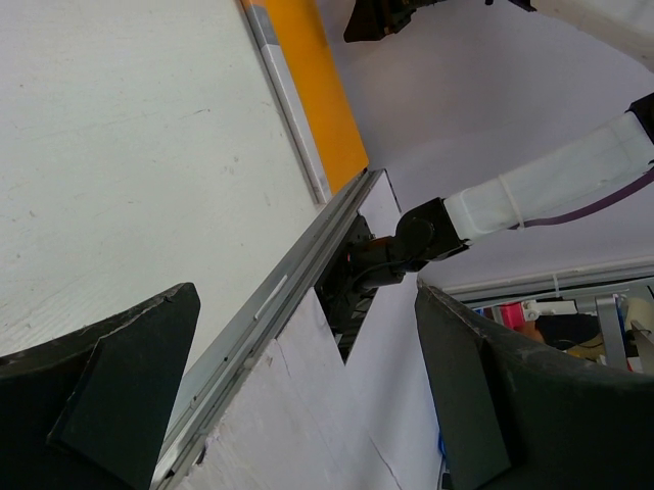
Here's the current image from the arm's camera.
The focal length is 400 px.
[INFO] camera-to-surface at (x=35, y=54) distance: 23 cm
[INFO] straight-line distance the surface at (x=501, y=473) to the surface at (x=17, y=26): 30 cm
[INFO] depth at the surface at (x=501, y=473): 8 cm
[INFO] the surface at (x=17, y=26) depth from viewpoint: 22 cm
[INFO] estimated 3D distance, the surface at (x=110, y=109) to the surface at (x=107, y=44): 5 cm
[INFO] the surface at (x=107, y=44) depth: 27 cm
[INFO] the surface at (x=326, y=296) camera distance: 46 cm
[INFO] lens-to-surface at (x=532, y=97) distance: 63 cm
